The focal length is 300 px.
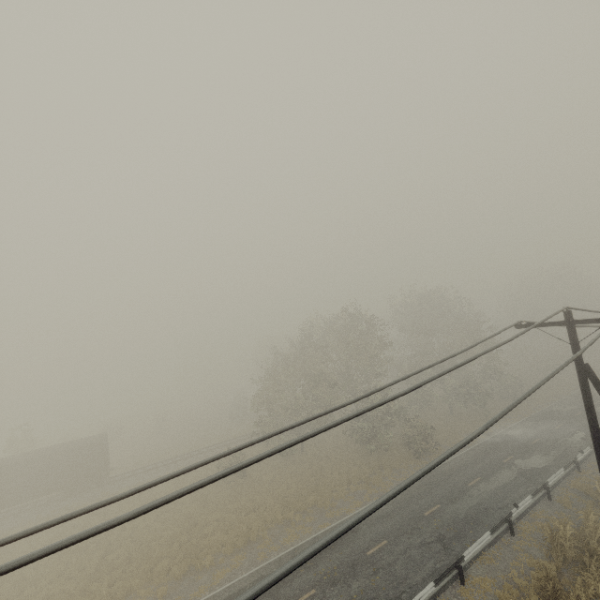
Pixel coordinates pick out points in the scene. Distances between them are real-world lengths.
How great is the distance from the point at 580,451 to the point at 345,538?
1910 centimetres

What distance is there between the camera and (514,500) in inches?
775

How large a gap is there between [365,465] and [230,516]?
39.9 feet

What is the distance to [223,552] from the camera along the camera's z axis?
18828 mm

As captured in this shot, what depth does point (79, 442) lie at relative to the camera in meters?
30.2

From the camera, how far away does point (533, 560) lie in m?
14.7

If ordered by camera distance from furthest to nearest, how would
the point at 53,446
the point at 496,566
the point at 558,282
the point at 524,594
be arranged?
the point at 558,282 → the point at 53,446 → the point at 496,566 → the point at 524,594

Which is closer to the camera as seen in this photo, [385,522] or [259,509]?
[385,522]

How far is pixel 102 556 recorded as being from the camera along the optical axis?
66.1ft

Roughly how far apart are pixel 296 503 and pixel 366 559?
7.31 meters

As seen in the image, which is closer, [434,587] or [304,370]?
[434,587]

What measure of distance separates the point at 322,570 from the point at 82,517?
2198cm

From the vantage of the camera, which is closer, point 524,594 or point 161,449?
point 524,594

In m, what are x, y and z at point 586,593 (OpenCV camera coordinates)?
(11.76, 12.07, 12.32)

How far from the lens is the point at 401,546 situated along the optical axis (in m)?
16.9

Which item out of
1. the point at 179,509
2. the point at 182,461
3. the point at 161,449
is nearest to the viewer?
the point at 179,509

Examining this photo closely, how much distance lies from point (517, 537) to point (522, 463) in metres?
9.28

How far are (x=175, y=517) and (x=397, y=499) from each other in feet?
56.1
